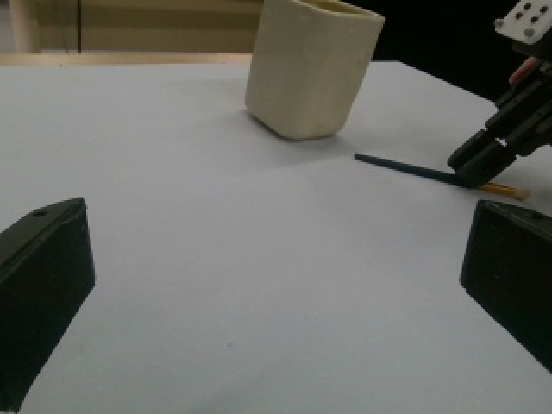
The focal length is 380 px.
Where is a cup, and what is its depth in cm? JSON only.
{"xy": [318, 35], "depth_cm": 27.8}
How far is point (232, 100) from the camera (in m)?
0.387
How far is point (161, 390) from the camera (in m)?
0.144
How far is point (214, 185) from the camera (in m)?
0.259
